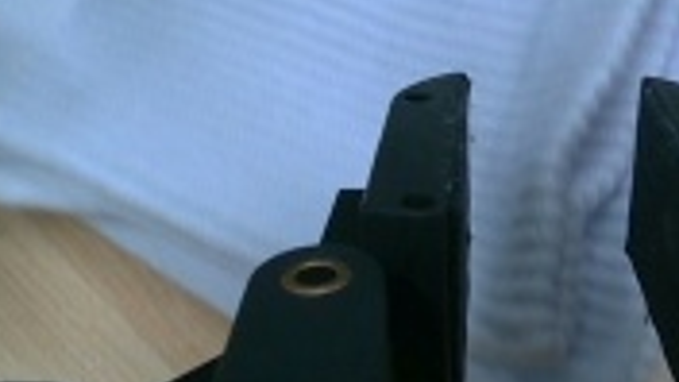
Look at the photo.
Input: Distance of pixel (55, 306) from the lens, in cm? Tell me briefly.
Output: Roughly 15.4 cm from the viewpoint.
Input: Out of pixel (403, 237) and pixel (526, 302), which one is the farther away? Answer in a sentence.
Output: Pixel (526, 302) sits farther back.
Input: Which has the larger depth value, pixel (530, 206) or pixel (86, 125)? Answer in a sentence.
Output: It's pixel (86, 125).
